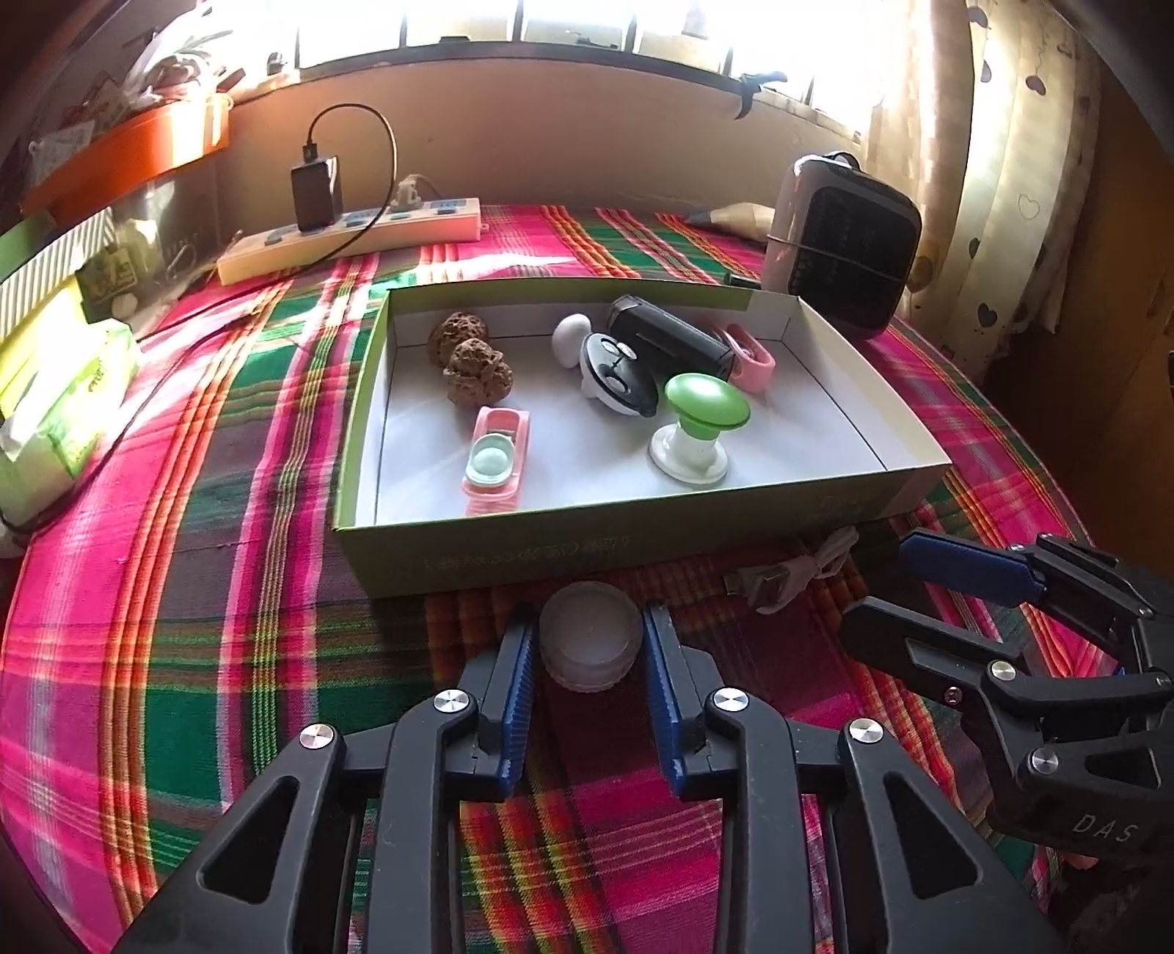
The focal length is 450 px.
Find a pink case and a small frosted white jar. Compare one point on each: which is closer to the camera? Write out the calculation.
Pink case: pixel (494, 463), depth: about 13.7 cm
Small frosted white jar: pixel (591, 646), depth: about 10.8 cm
Depths: 10.8 < 13.7
Answer: small frosted white jar
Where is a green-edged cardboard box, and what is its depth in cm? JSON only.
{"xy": [624, 547], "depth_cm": 13.4}
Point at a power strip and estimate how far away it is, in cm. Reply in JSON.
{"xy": [416, 229], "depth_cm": 31.2}
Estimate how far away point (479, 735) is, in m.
0.072
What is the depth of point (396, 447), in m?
0.166
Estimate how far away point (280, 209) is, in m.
0.382
